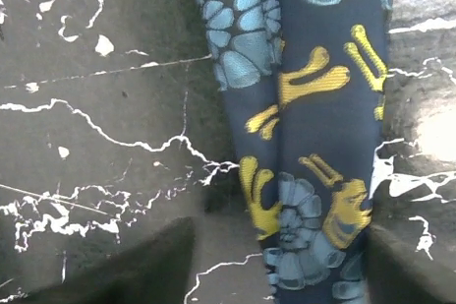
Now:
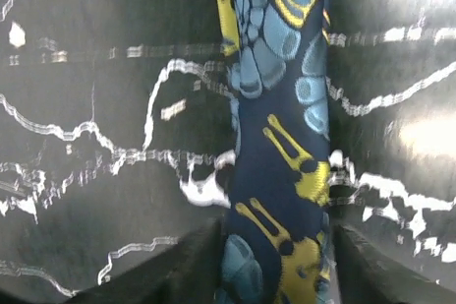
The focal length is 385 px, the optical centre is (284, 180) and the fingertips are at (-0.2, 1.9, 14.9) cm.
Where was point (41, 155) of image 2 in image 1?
[127, 175]
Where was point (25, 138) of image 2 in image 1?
[109, 157]
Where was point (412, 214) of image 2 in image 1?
out of view
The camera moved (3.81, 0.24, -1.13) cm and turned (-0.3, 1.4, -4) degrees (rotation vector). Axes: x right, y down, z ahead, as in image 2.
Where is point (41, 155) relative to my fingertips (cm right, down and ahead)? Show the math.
Match in image 1: (127, 175)
Lens distortion: small
With the camera's turn undone = (127, 175) rotated by (0.3, -1.4, 4) degrees = (117, 162)
Parallax in x = 117 − 41 = 76 px
Pixels from centre = 117 − 284 = -167 px
Depth = (focal length × move right − pixels from centre × move ahead) / parallax = (385 × 3.81 − (-167) × (-1.13)) / 76 = (1466.85 − 188.71) / 76 = 1278.14 / 76 = 16.8 cm
Right of the camera = (x − centre x) × depth / focal length = (41 − 284) × 16.8 / 385 = -10.6 cm
Down from the camera = (y − centre y) × depth / focal length = (155 − 180) × 16.8 / 385 = -1.1 cm
Offset = (right, down, depth) − fingertips = (-10.6, -1.1, 16.8) − (-0.2, 1.9, 14.9) = (-10.4, -3.0, 1.9) cm
Is that point where the fingertips would close? no
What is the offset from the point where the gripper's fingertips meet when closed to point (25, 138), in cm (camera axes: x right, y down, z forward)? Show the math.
Match in image 1: (109, 157)
Lens distortion: small
With the camera's turn undone = (109, 157) rotated by (0.3, -1.4, 4) degrees = (100, 142)
Parallax in x = 100 − 25 = 75 px
Pixels from centre = 100 − 284 = -184 px
Depth = (focal length × move right − pixels from centre × move ahead) / parallax = (385 × 3.81 − (-184) × (-1.13)) / 75 = (1466.85 − 207.92) / 75 = 1258.93 / 75 = 16.8 cm
Right of the camera ≈ -11.5 cm
Down from the camera ≈ -1.9 cm
Offset = (right, down, depth) − fingertips = (-11.5, -1.9, 16.8) − (-0.2, 1.9, 14.9) = (-11.3, -3.8, 1.9) cm
Is that point where the fingertips would close? no
